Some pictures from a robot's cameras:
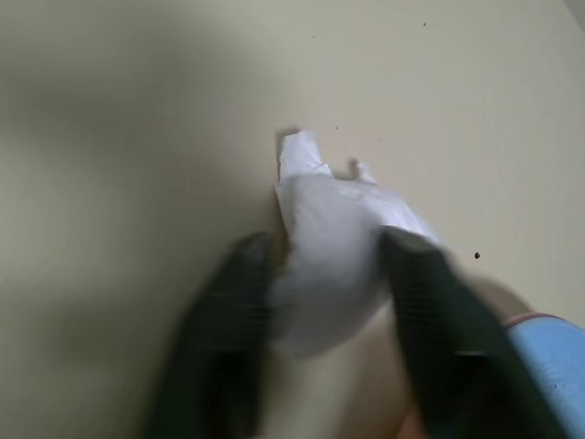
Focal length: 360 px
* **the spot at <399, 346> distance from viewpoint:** 3.1 inches.
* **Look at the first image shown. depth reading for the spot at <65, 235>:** 3.4 inches.
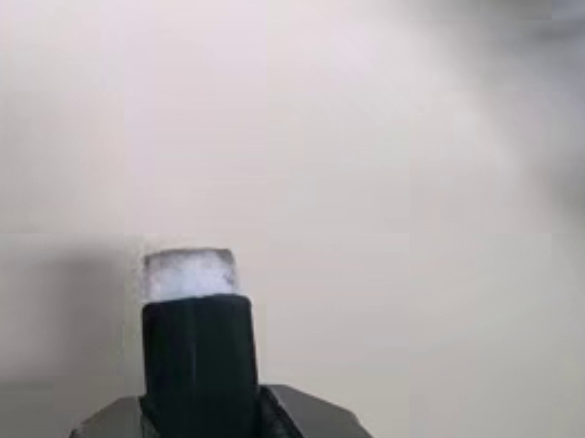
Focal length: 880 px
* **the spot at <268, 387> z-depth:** 3.7 inches.
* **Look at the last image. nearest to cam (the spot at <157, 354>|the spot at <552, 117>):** The spot at <157, 354>.
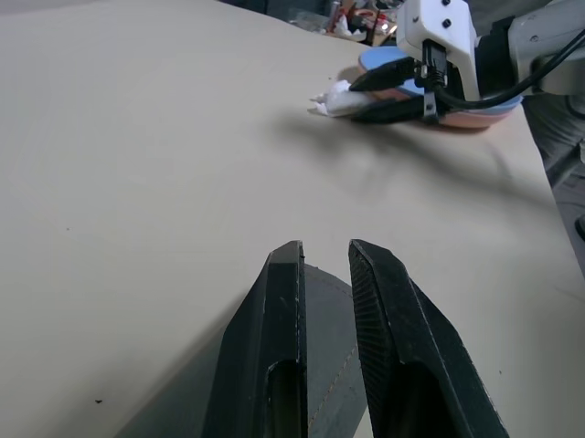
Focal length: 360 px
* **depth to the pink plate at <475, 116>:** 15.3 inches.
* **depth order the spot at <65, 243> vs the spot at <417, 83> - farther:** The spot at <417, 83>.
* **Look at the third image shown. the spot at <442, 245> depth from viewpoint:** 9.6 inches.
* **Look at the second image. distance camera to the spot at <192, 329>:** 3.8 inches.
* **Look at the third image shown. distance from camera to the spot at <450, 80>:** 10.6 inches.
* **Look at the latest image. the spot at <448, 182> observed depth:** 12.2 inches.
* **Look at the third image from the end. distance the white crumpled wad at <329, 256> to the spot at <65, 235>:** 2.5 inches.
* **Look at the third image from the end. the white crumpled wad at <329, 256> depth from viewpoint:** 3.5 inches.
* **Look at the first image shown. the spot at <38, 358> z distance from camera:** 3.1 inches.
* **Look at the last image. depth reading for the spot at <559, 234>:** 11.3 inches.
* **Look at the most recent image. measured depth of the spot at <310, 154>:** 11.8 inches.
